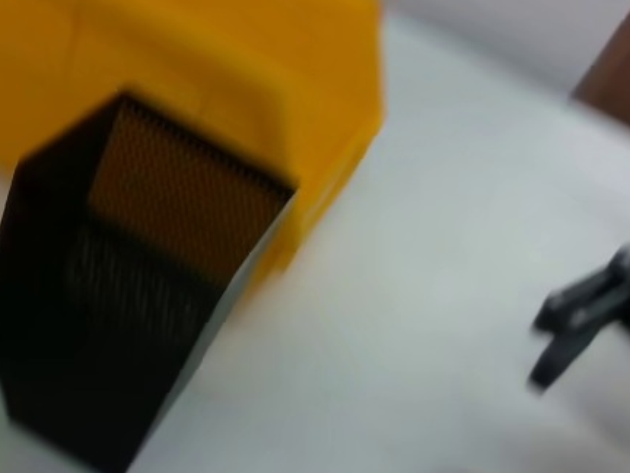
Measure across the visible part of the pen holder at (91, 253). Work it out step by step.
Actual size ≈ 12.1 cm
Opposite edges: (16, 419), (189, 128)
Apparent size = sqrt((189 - 16)^2 + (419 - 128)^2) = 339 px
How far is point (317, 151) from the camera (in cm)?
46.3
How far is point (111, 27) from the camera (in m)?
0.352
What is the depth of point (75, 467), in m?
0.323
